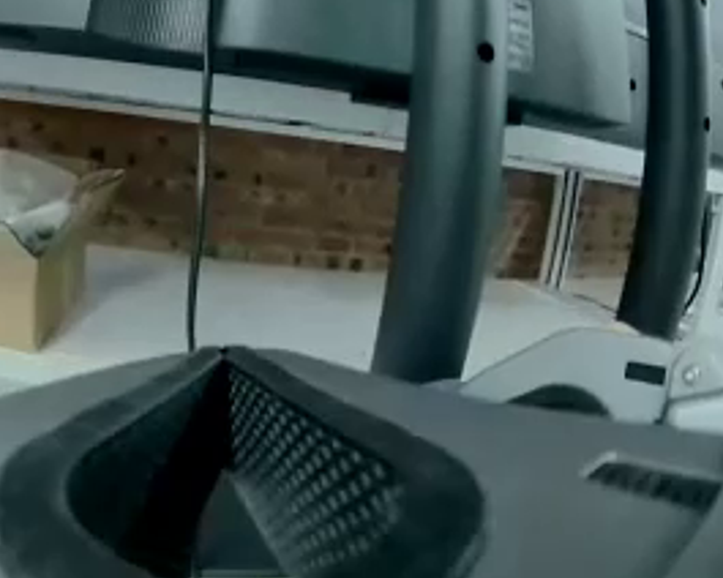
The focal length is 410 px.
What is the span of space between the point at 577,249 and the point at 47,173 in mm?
1730

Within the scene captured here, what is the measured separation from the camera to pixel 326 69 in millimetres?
249

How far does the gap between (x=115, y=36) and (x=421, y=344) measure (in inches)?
10.23

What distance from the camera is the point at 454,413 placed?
86mm

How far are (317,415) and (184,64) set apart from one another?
282 mm

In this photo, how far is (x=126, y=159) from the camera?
0.965 metres

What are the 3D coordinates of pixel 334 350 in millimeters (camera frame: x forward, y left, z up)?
(778, 46, -110)

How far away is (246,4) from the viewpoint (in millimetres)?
207

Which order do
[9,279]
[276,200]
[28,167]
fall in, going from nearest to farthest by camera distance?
[9,279]
[28,167]
[276,200]

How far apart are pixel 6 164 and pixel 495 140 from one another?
0.712 m

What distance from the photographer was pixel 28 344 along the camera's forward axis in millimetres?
457

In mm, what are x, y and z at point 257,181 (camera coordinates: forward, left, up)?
(1133, 288, 300)

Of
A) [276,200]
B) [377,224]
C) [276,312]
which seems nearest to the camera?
[276,312]

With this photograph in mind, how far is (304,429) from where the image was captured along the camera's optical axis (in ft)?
0.281

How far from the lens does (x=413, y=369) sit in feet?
0.735

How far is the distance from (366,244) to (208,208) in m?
0.508

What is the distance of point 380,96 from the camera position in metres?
0.303

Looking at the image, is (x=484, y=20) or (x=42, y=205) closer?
(x=484, y=20)

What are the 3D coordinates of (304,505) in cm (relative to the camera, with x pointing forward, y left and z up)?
(8.7, 0.9, -4.5)

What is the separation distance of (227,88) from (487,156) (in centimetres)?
36.1

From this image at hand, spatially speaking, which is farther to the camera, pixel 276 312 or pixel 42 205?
pixel 276 312

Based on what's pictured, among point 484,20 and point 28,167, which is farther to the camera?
point 28,167

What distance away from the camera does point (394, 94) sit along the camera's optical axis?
0.297 metres
